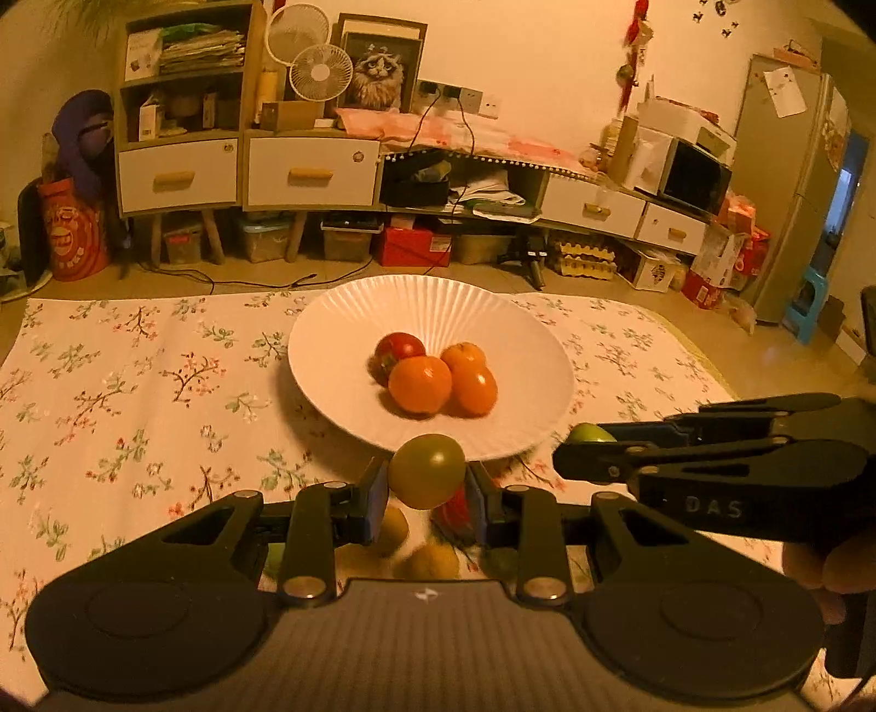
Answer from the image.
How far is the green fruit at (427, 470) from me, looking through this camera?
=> The green fruit at (427, 470) appears at a camera distance of 14.5 centimeters.
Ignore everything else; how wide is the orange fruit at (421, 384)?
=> The estimated width of the orange fruit at (421, 384) is 4.2 centimeters.
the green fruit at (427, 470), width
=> The breadth of the green fruit at (427, 470) is about 3.0 centimeters.
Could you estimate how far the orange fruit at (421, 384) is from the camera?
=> The depth of the orange fruit at (421, 384) is 26.3 centimeters.
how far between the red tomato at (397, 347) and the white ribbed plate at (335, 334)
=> The actual distance between the red tomato at (397, 347) and the white ribbed plate at (335, 334) is close to 5.4 centimeters.
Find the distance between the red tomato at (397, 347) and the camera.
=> The camera depth at the red tomato at (397, 347) is 29.3 centimeters.
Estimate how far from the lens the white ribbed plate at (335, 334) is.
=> Relative to the camera, the white ribbed plate at (335, 334) sits at a depth of 31.1 centimeters.
